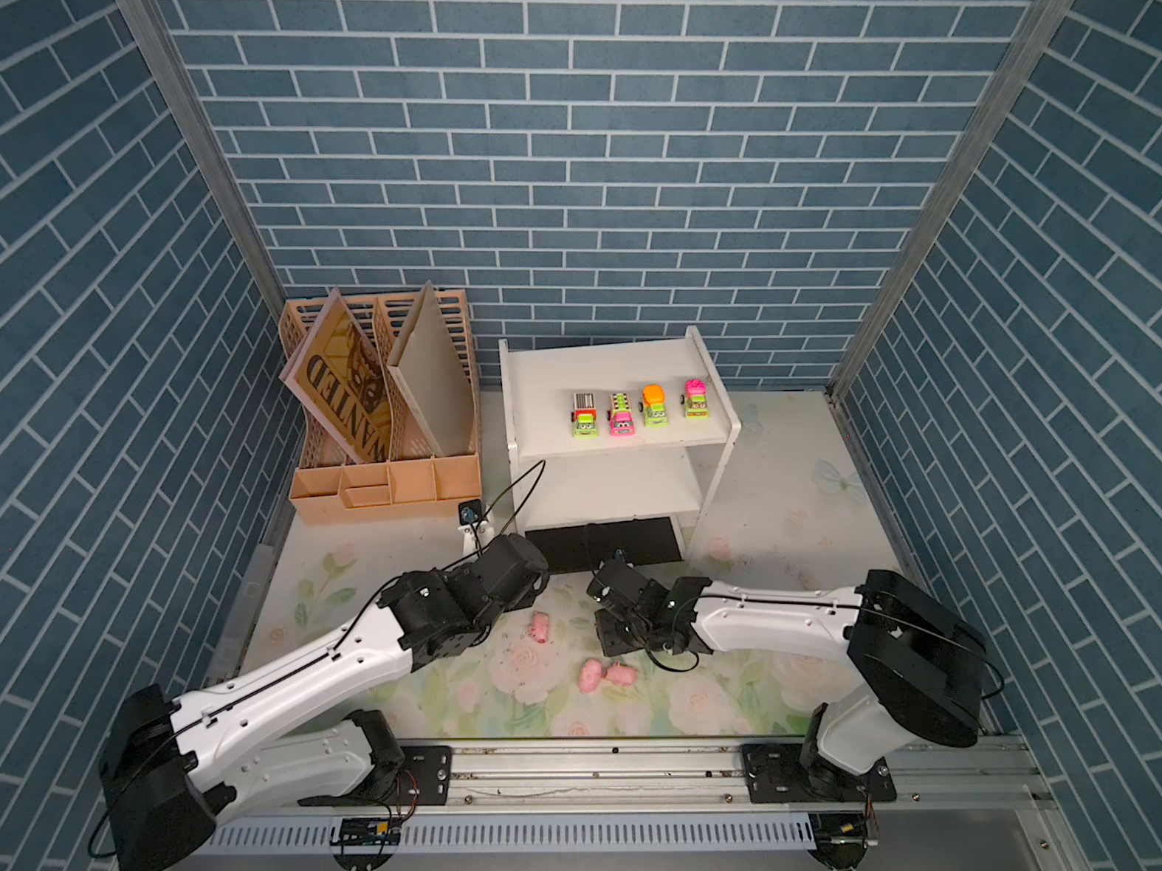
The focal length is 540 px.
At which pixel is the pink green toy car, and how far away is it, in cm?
(694, 397), 70.4 cm
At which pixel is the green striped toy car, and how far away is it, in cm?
(622, 424), 68.4 cm
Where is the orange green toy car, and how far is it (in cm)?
(652, 406), 69.7 cm
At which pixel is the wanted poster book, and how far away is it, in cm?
(337, 368), 94.5 cm
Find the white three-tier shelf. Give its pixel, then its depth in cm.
(619, 444), 69.0 cm
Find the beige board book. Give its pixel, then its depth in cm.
(426, 362), 97.8 cm
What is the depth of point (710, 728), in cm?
79.8
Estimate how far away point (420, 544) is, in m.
0.989
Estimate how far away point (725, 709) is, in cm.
81.5
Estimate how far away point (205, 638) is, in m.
0.873
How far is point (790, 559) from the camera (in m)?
0.970
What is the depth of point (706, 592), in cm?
62.4
